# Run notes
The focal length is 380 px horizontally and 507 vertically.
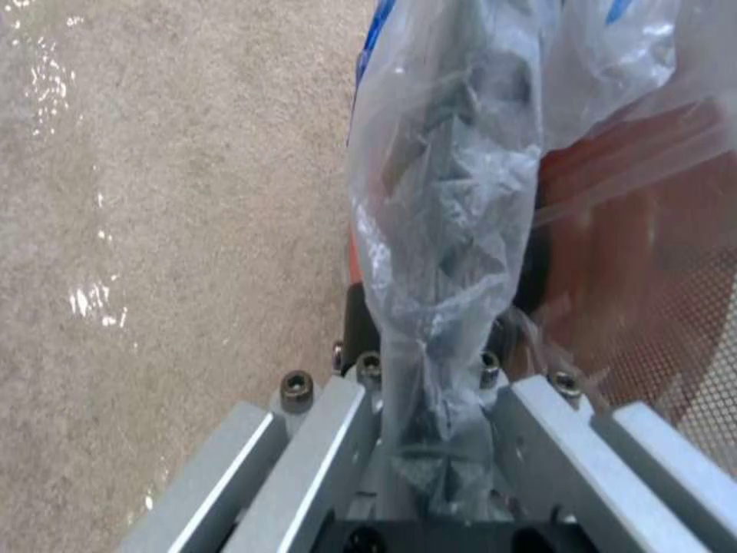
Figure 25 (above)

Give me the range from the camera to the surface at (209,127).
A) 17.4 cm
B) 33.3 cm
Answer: B
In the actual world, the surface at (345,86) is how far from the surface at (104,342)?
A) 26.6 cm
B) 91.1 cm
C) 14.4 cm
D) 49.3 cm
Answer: A
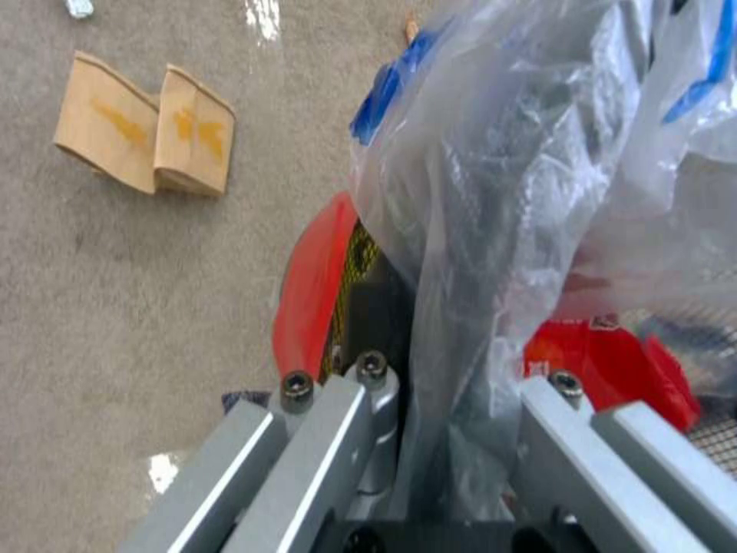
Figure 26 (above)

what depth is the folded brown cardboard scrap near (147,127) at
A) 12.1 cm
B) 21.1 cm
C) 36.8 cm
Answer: C
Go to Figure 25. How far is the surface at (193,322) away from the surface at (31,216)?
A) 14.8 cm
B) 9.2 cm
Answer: A
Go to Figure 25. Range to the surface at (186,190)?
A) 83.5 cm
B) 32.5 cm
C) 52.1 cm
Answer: B
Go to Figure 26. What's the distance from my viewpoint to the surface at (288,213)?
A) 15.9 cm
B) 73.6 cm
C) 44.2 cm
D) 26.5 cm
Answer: C
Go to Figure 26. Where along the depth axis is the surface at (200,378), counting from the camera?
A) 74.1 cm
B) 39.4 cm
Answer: B
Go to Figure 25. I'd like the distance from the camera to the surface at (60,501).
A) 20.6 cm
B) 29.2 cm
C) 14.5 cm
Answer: B
